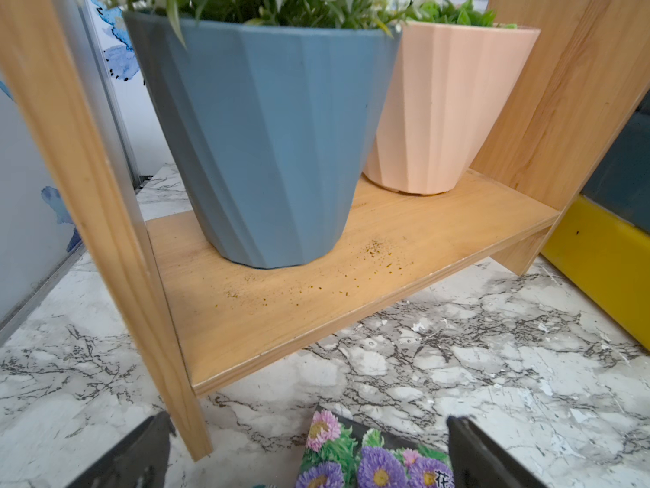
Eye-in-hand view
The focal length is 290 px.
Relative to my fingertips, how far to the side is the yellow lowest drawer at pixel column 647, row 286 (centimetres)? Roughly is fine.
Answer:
The sideways correction needed to align the end effector with the yellow lowest drawer is 29 cm right.
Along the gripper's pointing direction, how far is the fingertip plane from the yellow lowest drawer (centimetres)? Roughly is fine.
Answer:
Only counting the approach direction, the yellow lowest drawer is forward of the fingertip plane by 15 cm.
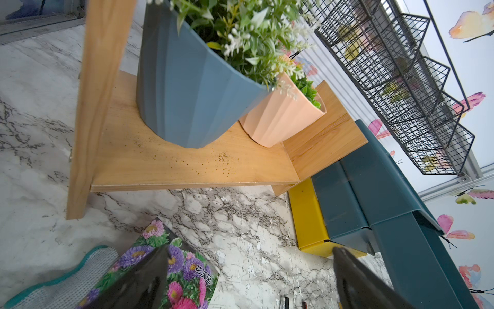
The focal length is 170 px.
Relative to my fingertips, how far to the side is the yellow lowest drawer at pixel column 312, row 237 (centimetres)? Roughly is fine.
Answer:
The sideways correction needed to align the end effector with the yellow lowest drawer is 13 cm right.
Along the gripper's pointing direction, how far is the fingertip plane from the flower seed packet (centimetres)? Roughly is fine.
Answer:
Only counting the approach direction, the flower seed packet is forward of the fingertip plane by 6 cm.
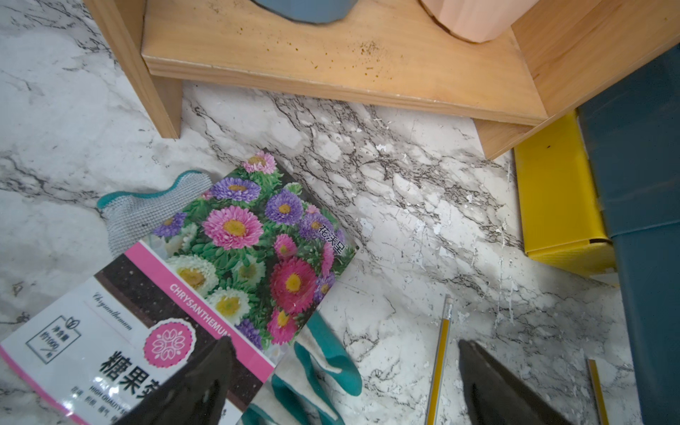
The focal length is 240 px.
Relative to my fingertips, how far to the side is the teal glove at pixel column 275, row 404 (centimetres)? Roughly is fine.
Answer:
The sideways correction needed to align the end effector with the teal glove at pixel column 275, row 404 is 4 cm left.
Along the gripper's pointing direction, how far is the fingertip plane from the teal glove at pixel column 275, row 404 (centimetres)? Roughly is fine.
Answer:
Only counting the approach direction, the teal glove at pixel column 275, row 404 is forward of the fingertip plane by 2 cm.
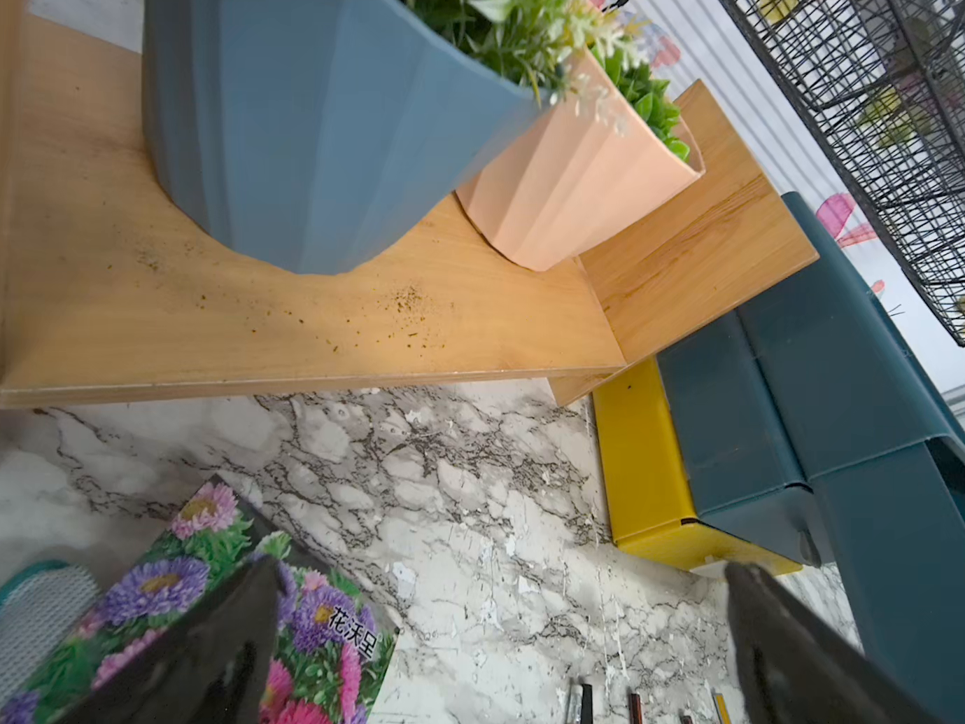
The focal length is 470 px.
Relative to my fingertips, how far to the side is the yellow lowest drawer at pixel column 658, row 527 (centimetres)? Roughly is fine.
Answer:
The sideways correction needed to align the end effector with the yellow lowest drawer is 12 cm right.
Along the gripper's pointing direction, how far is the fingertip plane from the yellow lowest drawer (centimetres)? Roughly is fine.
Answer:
Only counting the approach direction, the yellow lowest drawer is forward of the fingertip plane by 18 cm.
